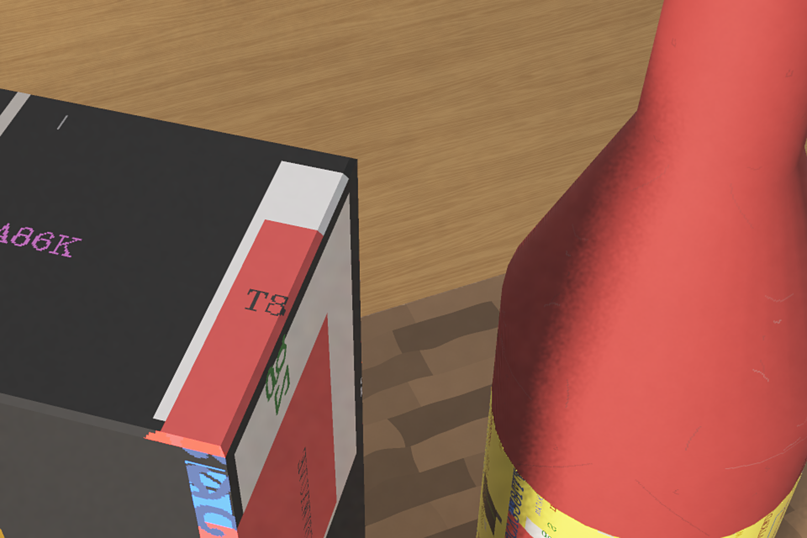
The spot at pixel (769, 68) lies at roughly 0.215m from the camera.
Of the two, the spot at pixel (520, 81) and the spot at pixel (480, 524), the one nearest the camera is the spot at pixel (480, 524).
Of the spot at pixel (786, 534) and the spot at pixel (254, 453), the camera is closer to the spot at pixel (254, 453).
The range from the camera to the spot at pixel (158, 314) is 0.155m.
The spot at pixel (413, 108) sits 2.061m from the camera.
In the real scene, the spot at pixel (520, 81) and the spot at pixel (480, 524) are separated by 1.810m, point to point.
